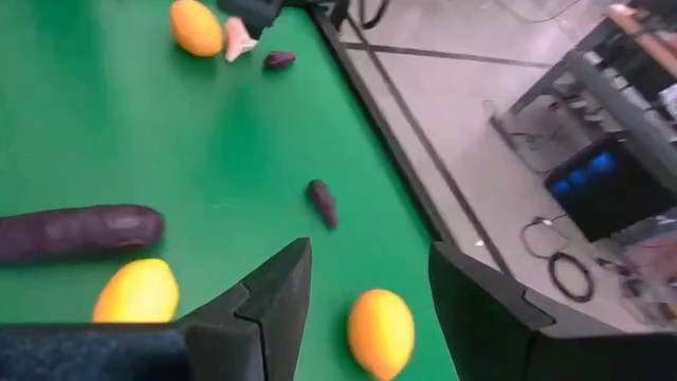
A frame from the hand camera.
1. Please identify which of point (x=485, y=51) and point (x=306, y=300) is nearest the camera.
point (x=306, y=300)
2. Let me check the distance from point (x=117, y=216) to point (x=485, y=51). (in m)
3.32
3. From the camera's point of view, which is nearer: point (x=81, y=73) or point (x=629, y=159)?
point (x=81, y=73)
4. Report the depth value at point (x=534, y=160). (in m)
2.34
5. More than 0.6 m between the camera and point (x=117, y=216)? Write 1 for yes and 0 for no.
0
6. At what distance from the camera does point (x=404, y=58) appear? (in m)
2.40
